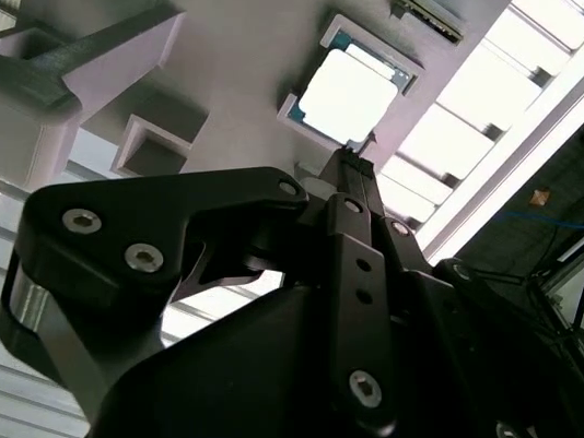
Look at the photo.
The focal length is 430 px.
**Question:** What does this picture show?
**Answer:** A black robotic gripper reaches over a grey fixture holding a bright, square chip-like part with a dark blue-green border.

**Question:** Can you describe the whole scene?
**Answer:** A black gripper with silver screws fills the lower part of the view, in front of a grey fixture with molded recesses. A glaring white square part with a blue-green edge sits in a holder near the gripper's tip, and a small circuit-board-like strip is at the top. Pale slatted or ribbed surfaces appear at the sides, with a dark area containing cables on the right.

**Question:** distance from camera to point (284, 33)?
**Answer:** Approx. 22.2 cm.

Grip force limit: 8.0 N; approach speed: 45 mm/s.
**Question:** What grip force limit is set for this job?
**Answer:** The grip force limit is 8.0 N.

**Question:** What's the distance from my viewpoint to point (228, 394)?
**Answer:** Approx. 6.3 cm.

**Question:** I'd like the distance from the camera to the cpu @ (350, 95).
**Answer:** Approx. 22.6 cm.

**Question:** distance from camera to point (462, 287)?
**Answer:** Approx. 10.9 cm.

